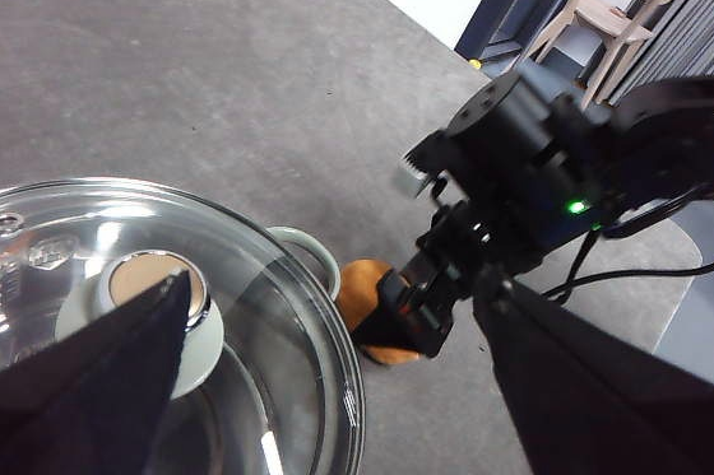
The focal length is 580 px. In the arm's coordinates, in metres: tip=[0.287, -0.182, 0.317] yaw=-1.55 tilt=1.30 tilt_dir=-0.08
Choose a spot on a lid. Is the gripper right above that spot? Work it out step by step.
Lid: pixel (12, 255)
Spot straight below the gripper: below the picture
Error right in the picture ≈ -0.121 m
Error up in the picture ≈ 0.132 m
Picture right, in the arm's axes = (cos(yaw), sin(yaw)) = (cos(-1.55), sin(-1.55)) = (0.021, -1.000)
Picture up, in the arm's axes = (-sin(yaw), cos(yaw)) = (1.000, 0.021)
Move = error right × picture right + error up × picture up = -0.121 × (0.021, -1.000) + 0.132 × (1.000, 0.021) = (0.129, 0.124) m
Target = tip + move = (0.287, -0.182) + (0.129, 0.124) = (0.416, -0.058) m
Length of the move = √(0.129² + 0.124²) = 0.179 m
Lined up (within 0.02 m)? 0.179 ≥ 0.02, so no
